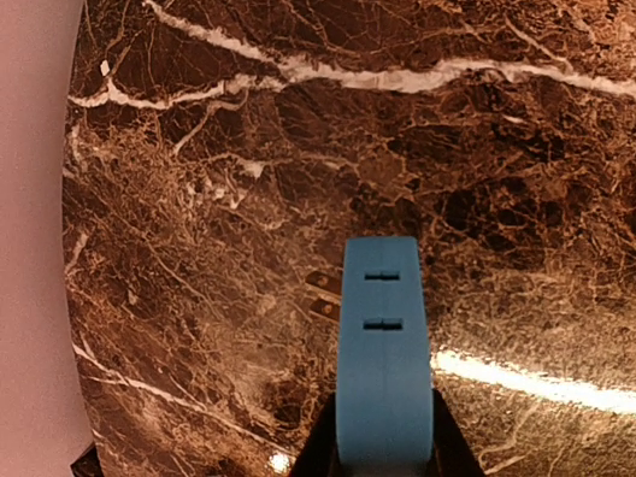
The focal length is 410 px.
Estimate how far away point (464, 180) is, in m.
0.132
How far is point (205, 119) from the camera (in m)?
0.153
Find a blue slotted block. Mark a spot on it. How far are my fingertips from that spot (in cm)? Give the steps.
Where the fingertips would meet: pixel (385, 408), depth ≈ 9.2 cm
Blue slotted block: pixel (383, 345), depth ≈ 7.9 cm
Forward = object depth − fingertip depth = 7.9 − 9.2 = -1.3 cm
Right of the fingertips ≈ -0.1 cm
Down from the fingertips ≈ -2.3 cm
Total distance = √(forward² + right² + down²) = √((-1.3)² + (-0.1)² + (-2.3)²) = 2.6 cm
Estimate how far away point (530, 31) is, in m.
0.119
